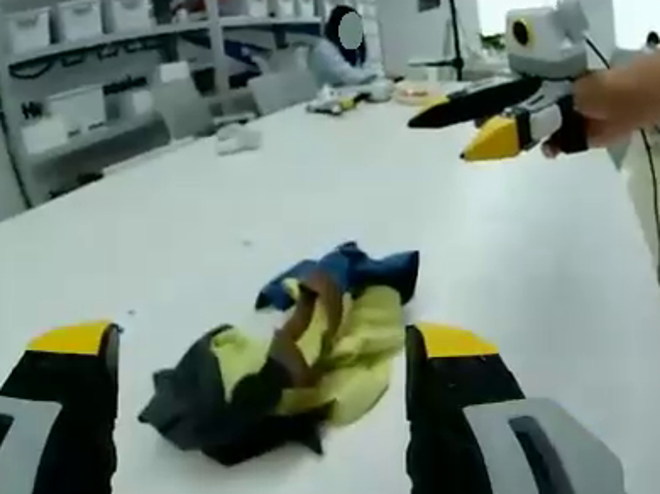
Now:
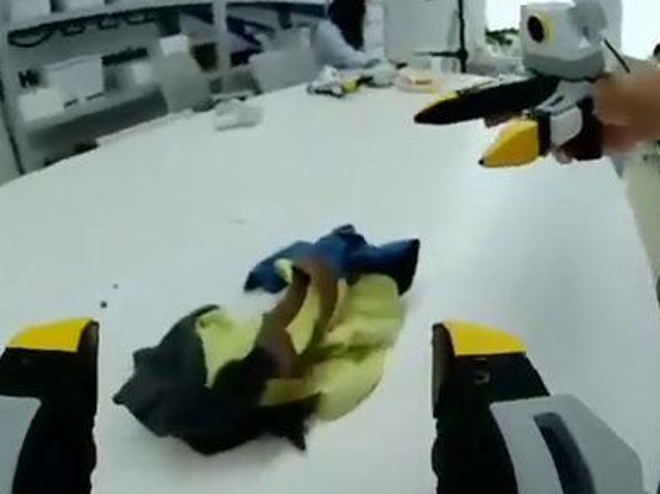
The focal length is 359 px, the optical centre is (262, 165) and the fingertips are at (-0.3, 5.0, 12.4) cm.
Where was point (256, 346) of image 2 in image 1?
[269, 361]
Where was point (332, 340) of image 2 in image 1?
[341, 351]
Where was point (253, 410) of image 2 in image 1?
[268, 417]
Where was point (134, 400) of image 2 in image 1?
[157, 417]
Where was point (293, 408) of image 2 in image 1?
[308, 415]
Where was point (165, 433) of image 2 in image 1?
[187, 447]
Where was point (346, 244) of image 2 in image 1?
[349, 260]
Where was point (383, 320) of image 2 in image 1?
[389, 328]
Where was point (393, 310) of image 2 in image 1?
[397, 318]
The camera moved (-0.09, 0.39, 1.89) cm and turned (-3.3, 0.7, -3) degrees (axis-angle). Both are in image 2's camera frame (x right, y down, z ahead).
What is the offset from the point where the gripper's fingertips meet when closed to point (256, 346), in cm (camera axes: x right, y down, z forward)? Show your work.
Match in image 1: (269, 361)
Lens distortion: too large to triangulate
Estimated depth ≈ 18.3 cm
Right of the camera ≈ -0.3 cm
Down from the camera ≈ 10.2 cm
From the fingertips = (right, down, depth) - fingertips = (-0.3, 10.2, 18.3) - (-0.3, 5.0, 12.4) = (0.0, 5.2, 5.9) cm
Between the fingers? no
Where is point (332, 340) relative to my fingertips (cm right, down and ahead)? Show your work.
Match in image 1: (341, 351)
Lens distortion: too large to triangulate
Estimated depth ≈ 25.3 cm
Right of the camera ≈ 5.5 cm
Down from the camera ≈ 13.7 cm
From the fingertips = (right, down, depth) - fingertips = (5.5, 13.7, 25.3) - (-0.3, 5.0, 12.4) = (5.8, 8.7, 12.9) cm
Between the fingers? no
